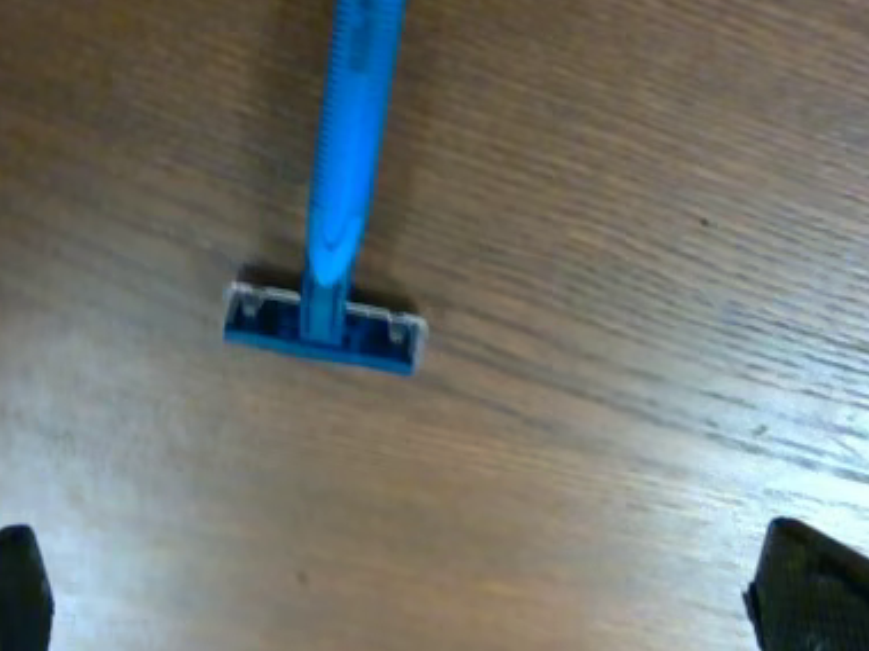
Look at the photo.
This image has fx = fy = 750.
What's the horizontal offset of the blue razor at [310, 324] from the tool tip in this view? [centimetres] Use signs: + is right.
-1.8

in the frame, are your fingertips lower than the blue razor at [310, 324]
yes

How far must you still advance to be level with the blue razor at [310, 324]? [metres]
0.060

